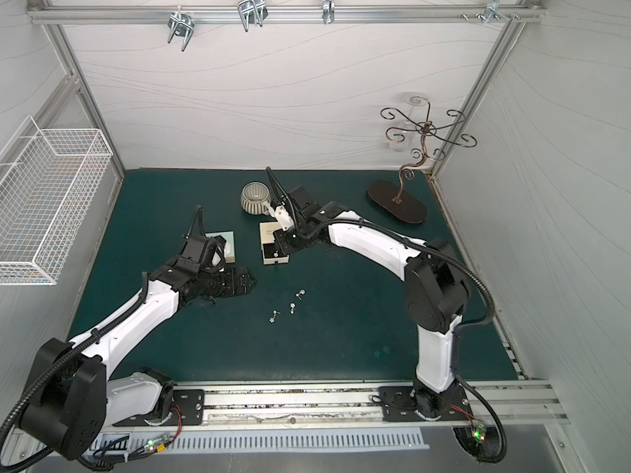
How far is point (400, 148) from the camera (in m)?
1.09
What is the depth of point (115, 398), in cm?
50.3
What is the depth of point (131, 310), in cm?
51.4
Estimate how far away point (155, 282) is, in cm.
59.0
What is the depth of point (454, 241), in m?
1.07
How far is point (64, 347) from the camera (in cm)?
42.9
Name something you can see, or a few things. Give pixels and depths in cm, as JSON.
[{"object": "white wire basket", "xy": [24, 220], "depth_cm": 69.8}, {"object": "black metal jewelry stand", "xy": [407, 209], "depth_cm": 112.6}, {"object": "right black cable loop", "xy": [466, 383], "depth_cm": 67.3}]
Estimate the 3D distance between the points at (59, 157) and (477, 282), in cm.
91.7
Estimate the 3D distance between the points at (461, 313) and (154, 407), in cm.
58.6
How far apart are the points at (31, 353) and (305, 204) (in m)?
0.73
